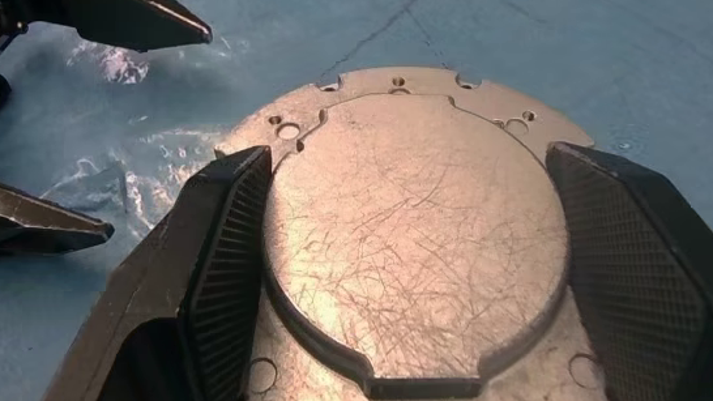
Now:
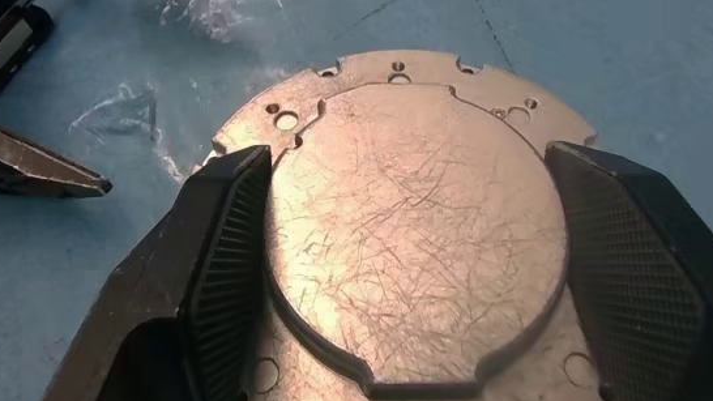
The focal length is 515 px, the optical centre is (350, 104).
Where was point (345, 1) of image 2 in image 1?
[307, 56]
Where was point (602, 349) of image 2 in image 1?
on the gripper
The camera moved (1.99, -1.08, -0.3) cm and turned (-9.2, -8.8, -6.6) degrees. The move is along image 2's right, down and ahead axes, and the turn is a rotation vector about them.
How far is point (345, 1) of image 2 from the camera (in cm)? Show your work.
Match in image 1: (307, 56)
Lens distortion: small
With the camera's turn undone = (307, 56) rotated by (9.2, 8.8, 6.6) degrees = (397, -30)
Parallax in x = 397 - 345 = 52 px
Pixels from centre = 397 - 350 = 47 px
Depth = (focal length × move right - pixels from centre × move ahead) / parallax = (515 × 1.99 - 47 × (-0.3)) / 52 = (1024.85 - (-14.1)) / 52 = 1038.95 / 52 = 20.0 cm
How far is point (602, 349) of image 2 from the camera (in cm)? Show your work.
Match in image 1: it moves with the camera, so can't triangulate
Depth ≈ 7.9 cm
